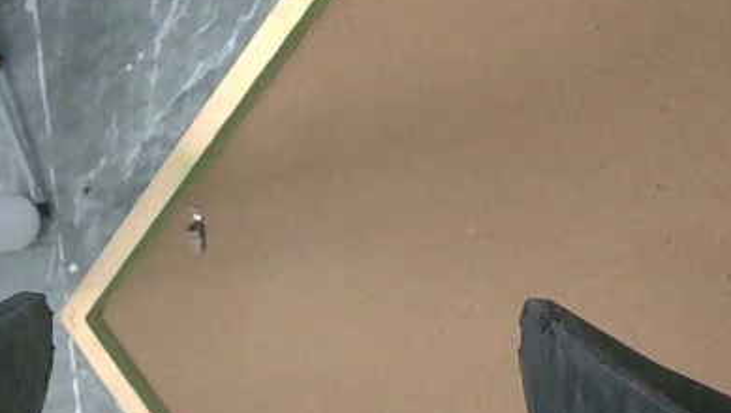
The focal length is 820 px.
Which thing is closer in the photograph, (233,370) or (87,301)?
(233,370)

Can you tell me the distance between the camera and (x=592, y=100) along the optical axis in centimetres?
32.2

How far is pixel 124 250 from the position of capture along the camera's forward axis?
423 millimetres

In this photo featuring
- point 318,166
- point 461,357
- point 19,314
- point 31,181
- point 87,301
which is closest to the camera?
point 19,314

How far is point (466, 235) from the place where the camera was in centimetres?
34.3

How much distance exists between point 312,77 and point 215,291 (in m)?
0.12

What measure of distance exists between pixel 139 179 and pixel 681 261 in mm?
277

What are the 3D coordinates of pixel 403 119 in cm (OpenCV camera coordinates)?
(1.5, -3.8, 35.6)

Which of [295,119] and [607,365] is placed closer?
[607,365]

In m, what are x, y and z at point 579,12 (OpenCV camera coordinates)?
(0.083, -0.076, 0.326)

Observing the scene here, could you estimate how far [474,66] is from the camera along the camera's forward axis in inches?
13.48

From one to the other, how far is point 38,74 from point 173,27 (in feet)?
0.35

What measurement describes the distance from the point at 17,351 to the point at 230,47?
0.991 ft

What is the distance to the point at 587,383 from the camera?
4.45 inches

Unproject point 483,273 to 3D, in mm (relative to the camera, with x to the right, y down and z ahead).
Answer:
(48, 28, 340)

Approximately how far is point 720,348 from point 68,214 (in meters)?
0.35

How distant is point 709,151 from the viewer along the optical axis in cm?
30.7

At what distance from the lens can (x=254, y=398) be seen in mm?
394

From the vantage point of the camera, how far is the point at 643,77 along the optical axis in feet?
1.04

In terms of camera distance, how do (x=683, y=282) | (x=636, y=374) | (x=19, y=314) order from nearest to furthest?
1. (x=636, y=374)
2. (x=19, y=314)
3. (x=683, y=282)

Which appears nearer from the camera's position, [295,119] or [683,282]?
[683,282]

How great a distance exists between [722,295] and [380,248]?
13.7 cm

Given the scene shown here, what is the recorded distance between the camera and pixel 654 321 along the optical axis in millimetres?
311
